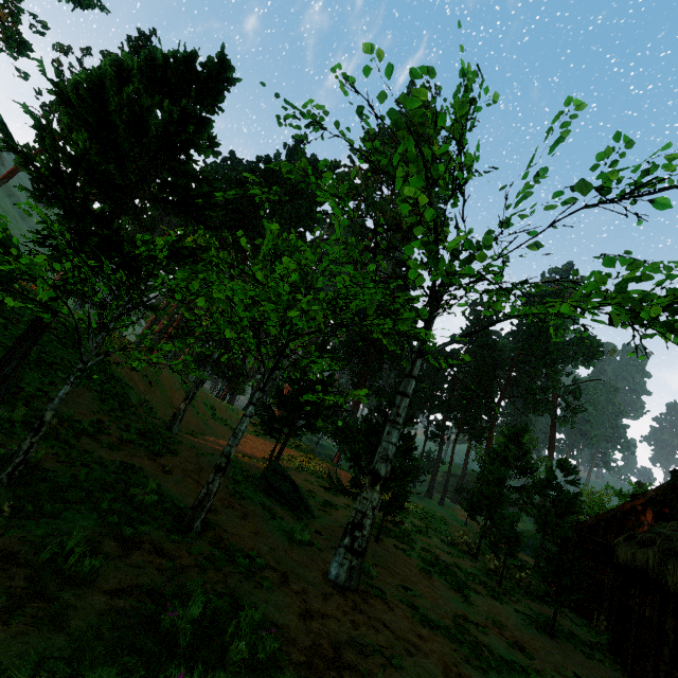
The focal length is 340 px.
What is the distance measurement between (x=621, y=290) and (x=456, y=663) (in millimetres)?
9031

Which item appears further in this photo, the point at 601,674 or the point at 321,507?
the point at 321,507

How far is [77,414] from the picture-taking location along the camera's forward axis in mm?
12102

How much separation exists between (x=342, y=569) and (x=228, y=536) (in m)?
2.70

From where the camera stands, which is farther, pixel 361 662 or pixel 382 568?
pixel 382 568

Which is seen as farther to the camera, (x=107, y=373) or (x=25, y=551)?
(x=107, y=373)

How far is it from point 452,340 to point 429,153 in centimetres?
481

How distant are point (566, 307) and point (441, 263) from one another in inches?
112

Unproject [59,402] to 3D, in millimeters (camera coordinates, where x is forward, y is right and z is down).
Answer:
(6137, -5053, 1141)

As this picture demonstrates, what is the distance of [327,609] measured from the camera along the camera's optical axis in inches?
249

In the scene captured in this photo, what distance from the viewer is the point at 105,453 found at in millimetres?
9508

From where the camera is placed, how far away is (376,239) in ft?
28.7

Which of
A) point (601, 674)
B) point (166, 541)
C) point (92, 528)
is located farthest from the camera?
point (601, 674)

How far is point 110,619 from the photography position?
3912 mm

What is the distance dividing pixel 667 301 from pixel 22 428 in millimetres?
15423

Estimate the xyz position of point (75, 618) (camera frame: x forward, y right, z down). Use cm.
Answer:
(376, -292, 309)

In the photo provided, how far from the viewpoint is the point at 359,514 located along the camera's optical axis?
27.0 ft

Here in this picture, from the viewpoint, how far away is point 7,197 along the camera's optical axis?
78.9m

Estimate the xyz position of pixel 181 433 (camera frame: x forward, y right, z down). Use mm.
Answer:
(20031, -9296, 5602)

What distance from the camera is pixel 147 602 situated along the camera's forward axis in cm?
451

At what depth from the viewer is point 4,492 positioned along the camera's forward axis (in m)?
5.51

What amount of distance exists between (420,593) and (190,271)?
38.4 feet

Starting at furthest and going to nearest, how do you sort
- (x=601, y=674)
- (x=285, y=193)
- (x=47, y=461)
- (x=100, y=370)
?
(x=285, y=193) > (x=100, y=370) > (x=601, y=674) > (x=47, y=461)
